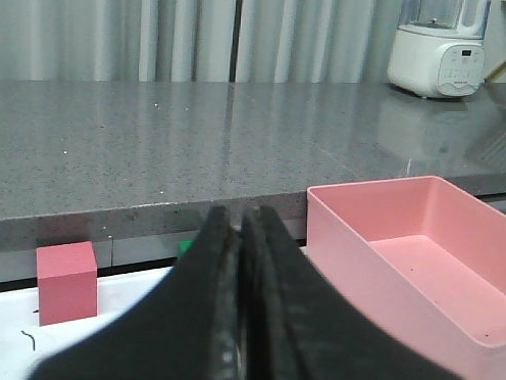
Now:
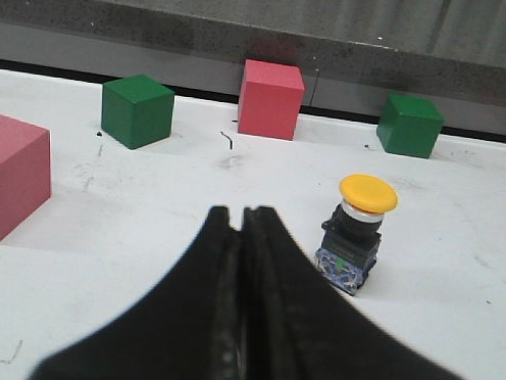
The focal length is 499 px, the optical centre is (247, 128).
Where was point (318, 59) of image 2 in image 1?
[109, 228]
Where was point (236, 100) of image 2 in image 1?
[35, 285]
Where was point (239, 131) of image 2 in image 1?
[41, 323]
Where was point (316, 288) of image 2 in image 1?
on the gripper
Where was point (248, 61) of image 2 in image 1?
[39, 250]
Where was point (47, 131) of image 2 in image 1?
out of view
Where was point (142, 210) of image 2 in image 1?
out of view
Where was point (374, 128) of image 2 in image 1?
hidden
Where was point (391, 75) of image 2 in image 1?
[177, 223]
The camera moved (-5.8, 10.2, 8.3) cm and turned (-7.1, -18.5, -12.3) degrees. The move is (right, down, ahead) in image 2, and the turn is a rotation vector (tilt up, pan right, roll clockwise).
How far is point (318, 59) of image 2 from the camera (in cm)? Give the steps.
Match in image 1: (109, 228)
Lens distortion: small
With the camera's turn undone = (109, 228) rotated by (7.1, 18.5, 12.3) degrees = (263, 149)
Shift in y = 149 - 59 = 90 px
Pixels from centre = 149 - 128 = 21 px
Depth = (focal length * move down - pixels from centre * move ahead) / shift = (499 * 10.2 - 21 * 8.3) / 90 = (5089.8 - 174.3) / 90 = 4915.5 / 90 = 54.6 cm
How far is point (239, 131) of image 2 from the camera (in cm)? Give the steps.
Match in image 1: (41, 323)
Lens distortion: small
With the camera's turn undone = (41, 323) rotated by (7.1, 18.5, 12.3) degrees = (190, 216)
Shift in y = 216 - 131 = 85 px
Pixels from centre = 216 - 128 = 88 px
Depth = (focal length * move down - pixels from centre * move ahead) / shift = (499 * 10.2 - 88 * 8.3) / 85 = (5089.8 - 730.4) / 85 = 4359.4 / 85 = 51.3 cm
